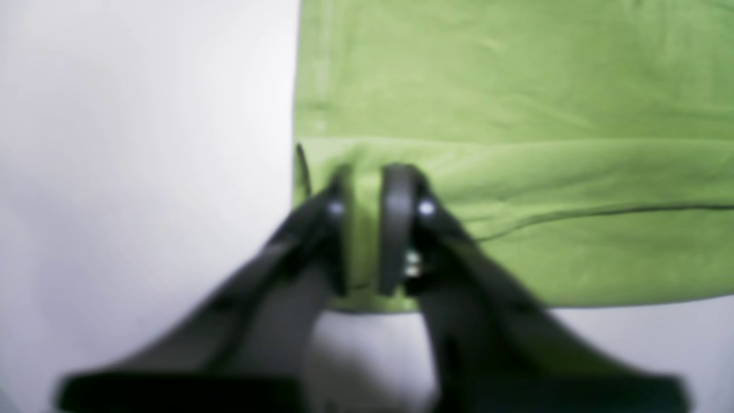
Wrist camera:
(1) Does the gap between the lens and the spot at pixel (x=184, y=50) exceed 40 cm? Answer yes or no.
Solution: No
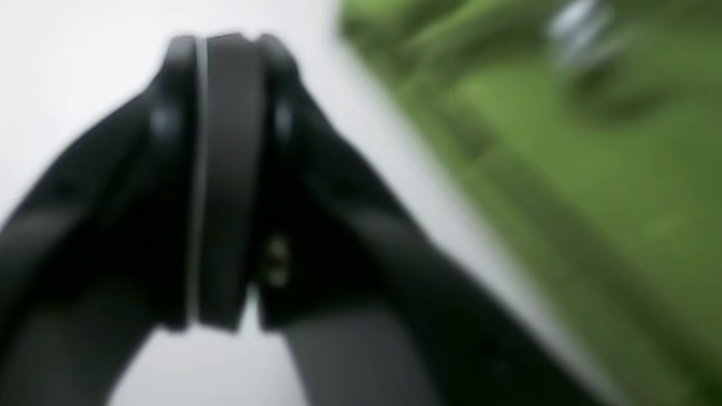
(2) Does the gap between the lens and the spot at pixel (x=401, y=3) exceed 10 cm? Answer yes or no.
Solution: Yes
